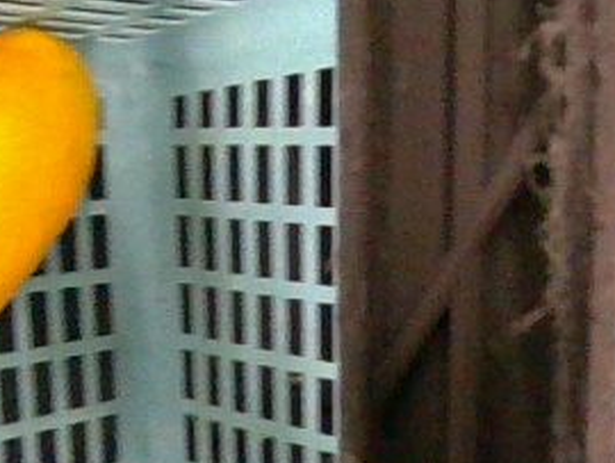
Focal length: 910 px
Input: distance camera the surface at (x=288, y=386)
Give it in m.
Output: approx. 0.323 metres
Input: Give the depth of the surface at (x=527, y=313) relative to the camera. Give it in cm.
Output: approx. 6.9 centimetres
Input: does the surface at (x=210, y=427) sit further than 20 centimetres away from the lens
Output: yes
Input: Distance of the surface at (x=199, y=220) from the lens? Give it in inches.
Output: approx. 13.9 inches
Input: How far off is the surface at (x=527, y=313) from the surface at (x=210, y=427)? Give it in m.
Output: approx. 0.303 metres
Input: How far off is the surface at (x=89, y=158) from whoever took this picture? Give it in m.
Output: approx. 0.315 metres
